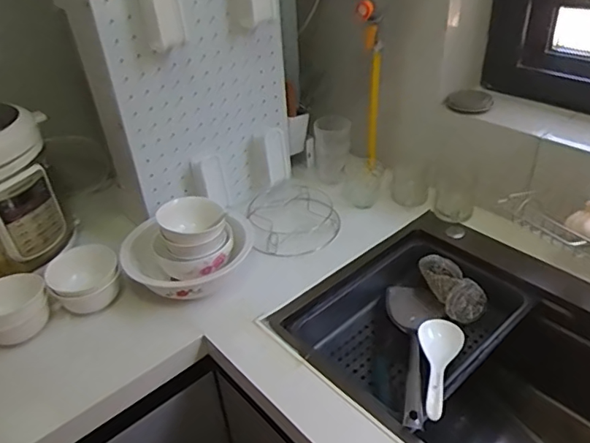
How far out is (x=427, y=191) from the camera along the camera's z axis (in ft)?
3.442

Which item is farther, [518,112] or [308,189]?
[308,189]

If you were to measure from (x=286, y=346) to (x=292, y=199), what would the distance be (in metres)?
0.388

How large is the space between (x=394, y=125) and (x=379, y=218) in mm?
205

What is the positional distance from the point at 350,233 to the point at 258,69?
0.367m

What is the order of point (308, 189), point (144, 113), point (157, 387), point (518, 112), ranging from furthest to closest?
point (308, 189) → point (518, 112) → point (144, 113) → point (157, 387)

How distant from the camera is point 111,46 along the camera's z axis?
2.551 ft

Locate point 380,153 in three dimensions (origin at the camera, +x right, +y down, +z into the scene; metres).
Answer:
(0.187, -0.149, 1.102)

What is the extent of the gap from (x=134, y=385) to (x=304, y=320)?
27.7cm

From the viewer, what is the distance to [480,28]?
3.345 feet

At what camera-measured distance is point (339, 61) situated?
3.480 ft

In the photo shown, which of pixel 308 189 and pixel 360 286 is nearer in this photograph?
pixel 360 286

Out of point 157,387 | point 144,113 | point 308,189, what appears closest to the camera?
point 157,387

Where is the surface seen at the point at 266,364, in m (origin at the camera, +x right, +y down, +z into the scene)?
(-0.041, 0.210, 0.742)

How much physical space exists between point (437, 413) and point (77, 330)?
60.4 cm

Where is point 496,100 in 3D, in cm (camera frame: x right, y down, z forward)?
(39.6, -23.7, 98.9)

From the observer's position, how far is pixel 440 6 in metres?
0.950

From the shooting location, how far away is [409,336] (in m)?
0.865

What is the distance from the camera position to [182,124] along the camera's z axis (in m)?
0.925

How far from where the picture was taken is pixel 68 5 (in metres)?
0.838

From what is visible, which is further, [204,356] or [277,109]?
[277,109]

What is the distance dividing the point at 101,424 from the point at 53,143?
60.3 cm

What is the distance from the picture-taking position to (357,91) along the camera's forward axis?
1.084m
